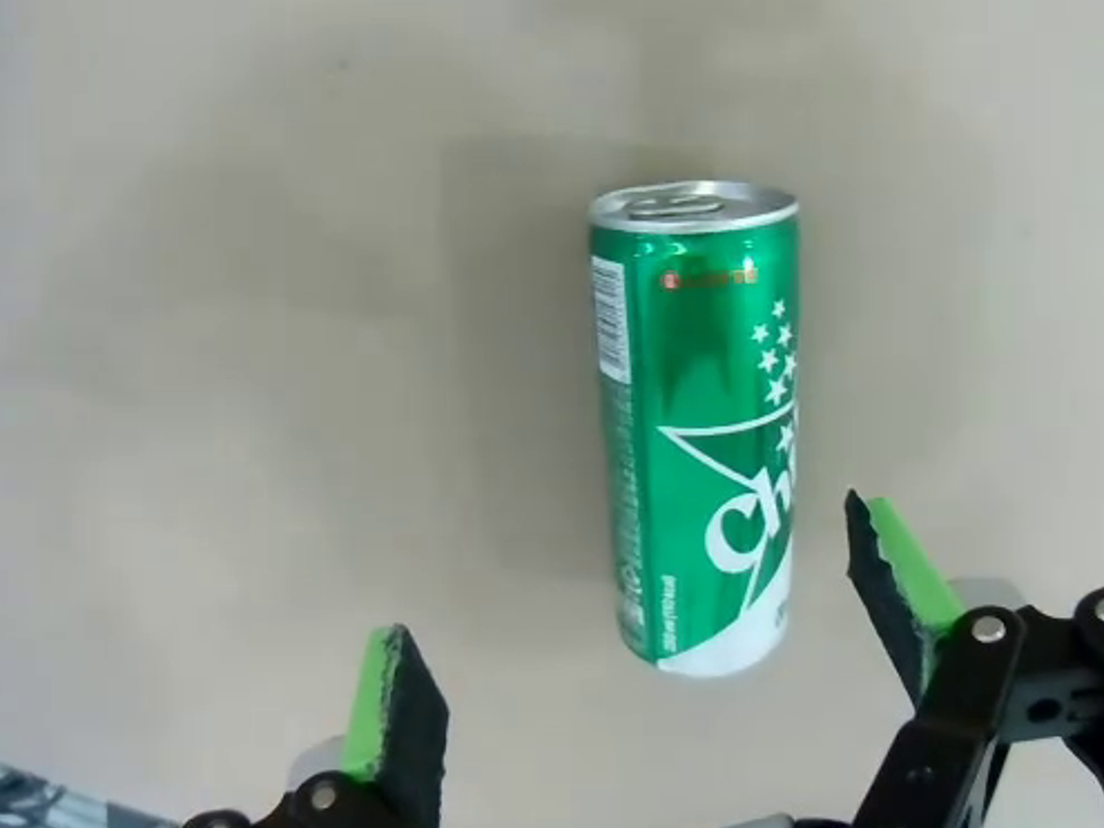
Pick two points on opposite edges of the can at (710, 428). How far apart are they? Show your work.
Actual size ≈ 4.8 cm
Opposite edges: (605, 433), (796, 425)
Size in the image = √((796 − 605)² + (433 − 425)²) = 191 px
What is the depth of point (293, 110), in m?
0.21
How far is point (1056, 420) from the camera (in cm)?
24.4
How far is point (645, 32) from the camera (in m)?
0.20
